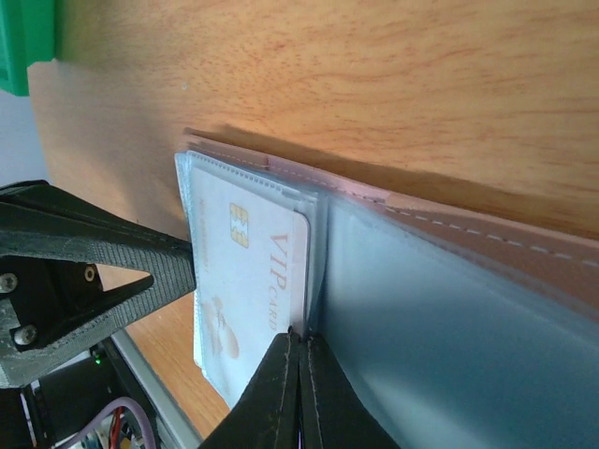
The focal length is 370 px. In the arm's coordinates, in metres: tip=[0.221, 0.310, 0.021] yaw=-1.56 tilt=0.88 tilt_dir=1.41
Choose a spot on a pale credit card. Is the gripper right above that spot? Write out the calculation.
Pale credit card: pixel (250, 240)
Spot straight below the gripper: (329, 335)
Gap right in the image ≈ -0.018 m
Gap up in the image ≈ 0.026 m
Image right, in the arm's axes = (cos(yaw), sin(yaw)) = (cos(-1.56), sin(-1.56)) = (0.011, -1.000)
Image up, in the arm's axes = (-sin(yaw), cos(yaw)) = (1.000, 0.011)
Move = gap right × image right + gap up × image up = -0.018 × (0.011, -1.000) + 0.026 × (1.000, 0.011) = (0.026, 0.018) m
Goal = tip + move = (0.221, 0.310) + (0.026, 0.018) = (0.247, 0.328) m
Length of the move = √(0.026² + 0.018²) = 0.032 m
Lined up (within 0.02 m)? 0.032 ≥ 0.02, so no
